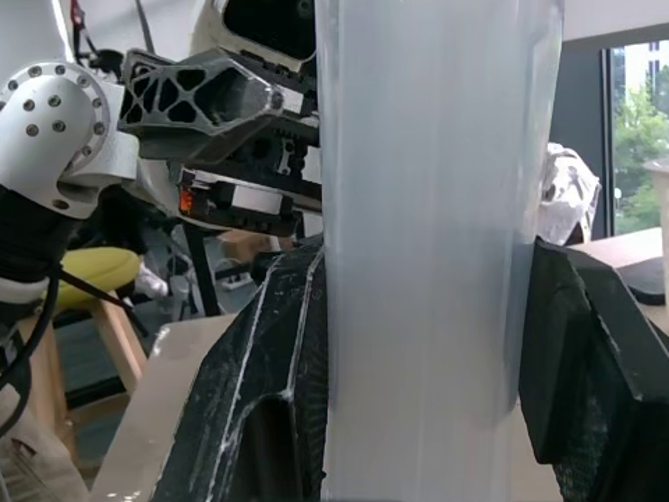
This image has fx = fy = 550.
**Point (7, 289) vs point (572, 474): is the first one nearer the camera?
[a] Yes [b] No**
b

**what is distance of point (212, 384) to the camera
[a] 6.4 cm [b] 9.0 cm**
a

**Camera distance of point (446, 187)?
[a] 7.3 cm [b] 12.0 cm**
a

